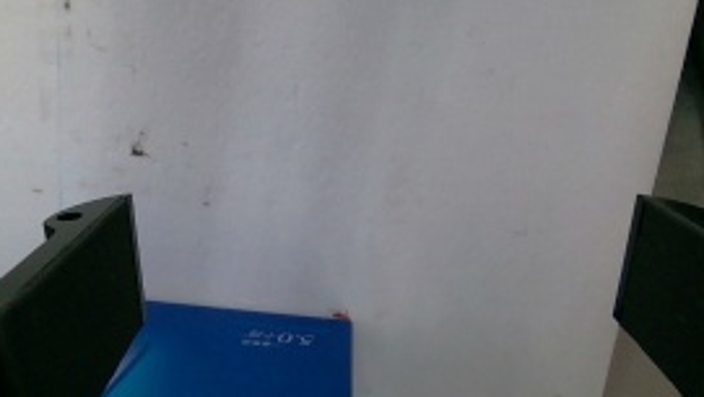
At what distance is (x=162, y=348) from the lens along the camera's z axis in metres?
0.249

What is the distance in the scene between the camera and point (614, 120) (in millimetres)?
282

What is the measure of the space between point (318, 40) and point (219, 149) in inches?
2.86

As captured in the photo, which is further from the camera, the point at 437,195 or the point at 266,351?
the point at 437,195

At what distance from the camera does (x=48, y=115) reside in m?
0.278

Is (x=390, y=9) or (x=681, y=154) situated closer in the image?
(x=390, y=9)

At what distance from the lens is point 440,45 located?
0.896 feet

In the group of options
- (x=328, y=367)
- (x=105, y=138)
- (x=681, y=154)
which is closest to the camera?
(x=328, y=367)

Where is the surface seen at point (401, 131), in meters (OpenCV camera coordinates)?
(0.024, -0.033, 0.282)

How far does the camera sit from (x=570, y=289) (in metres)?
0.301

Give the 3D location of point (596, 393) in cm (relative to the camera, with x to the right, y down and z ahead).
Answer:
(13.5, 10.8, 31.5)

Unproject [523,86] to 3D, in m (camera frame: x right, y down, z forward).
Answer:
(0.083, -0.054, 0.278)

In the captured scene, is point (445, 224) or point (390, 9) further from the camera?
point (445, 224)

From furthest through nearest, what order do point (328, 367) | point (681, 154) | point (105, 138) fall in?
point (681, 154) → point (105, 138) → point (328, 367)

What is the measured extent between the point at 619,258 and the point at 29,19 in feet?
1.047

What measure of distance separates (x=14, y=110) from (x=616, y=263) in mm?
318

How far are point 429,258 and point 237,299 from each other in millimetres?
105

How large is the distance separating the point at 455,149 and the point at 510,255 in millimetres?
64

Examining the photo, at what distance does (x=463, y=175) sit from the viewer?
0.942 ft

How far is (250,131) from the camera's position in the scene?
28.1 centimetres

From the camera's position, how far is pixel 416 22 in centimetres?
27.0

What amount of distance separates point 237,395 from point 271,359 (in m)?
0.032

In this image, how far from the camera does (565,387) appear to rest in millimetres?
314
